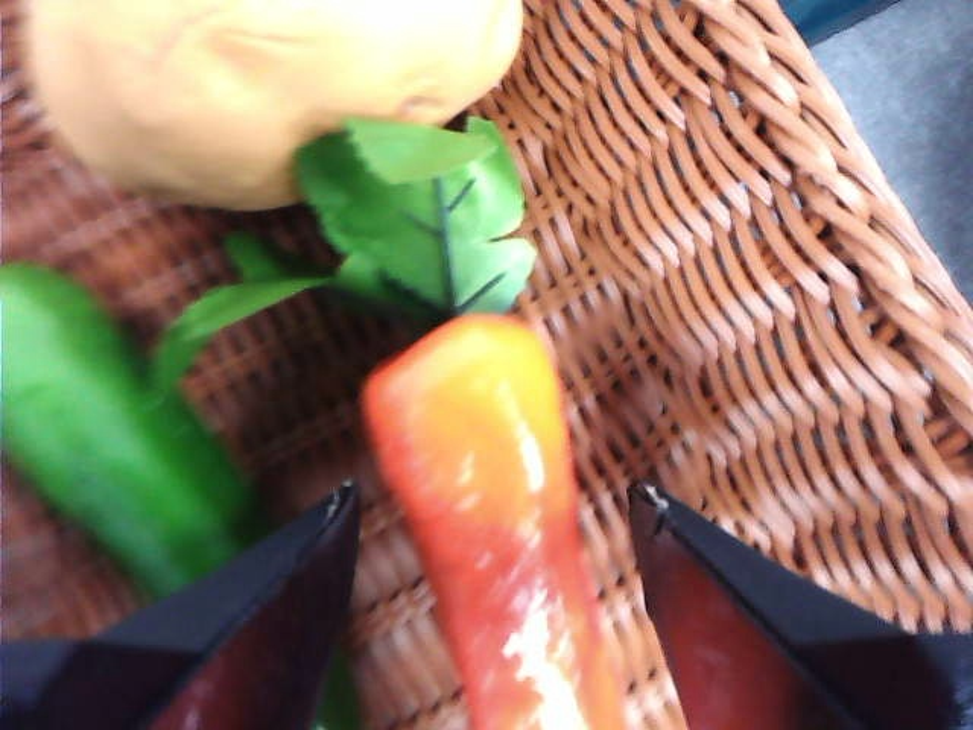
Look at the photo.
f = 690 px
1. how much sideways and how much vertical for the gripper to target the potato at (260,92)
left: 4.1cm and up: 7.4cm
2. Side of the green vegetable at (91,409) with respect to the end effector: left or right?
left
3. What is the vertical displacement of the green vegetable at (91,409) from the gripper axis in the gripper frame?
up: 1.9cm
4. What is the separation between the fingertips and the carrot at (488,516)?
1.1cm
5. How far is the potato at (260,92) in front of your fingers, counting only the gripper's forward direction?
1.4cm
